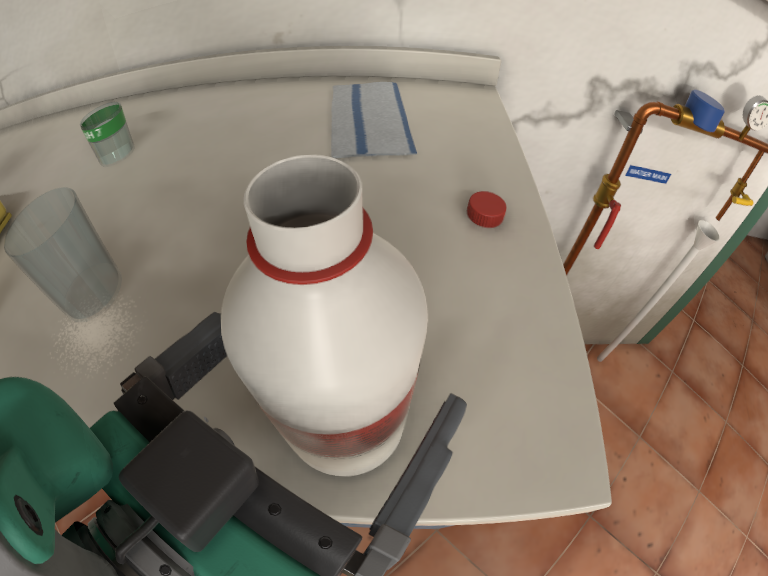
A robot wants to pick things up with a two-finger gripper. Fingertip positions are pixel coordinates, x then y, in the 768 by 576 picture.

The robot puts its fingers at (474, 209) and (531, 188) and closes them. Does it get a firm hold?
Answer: No

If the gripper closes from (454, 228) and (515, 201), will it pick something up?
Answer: Yes

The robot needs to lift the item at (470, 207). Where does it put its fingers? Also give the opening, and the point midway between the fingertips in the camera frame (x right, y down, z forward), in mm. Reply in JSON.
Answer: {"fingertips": [[456, 204], [513, 221]], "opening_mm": 59, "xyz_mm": [100, -75, 383]}

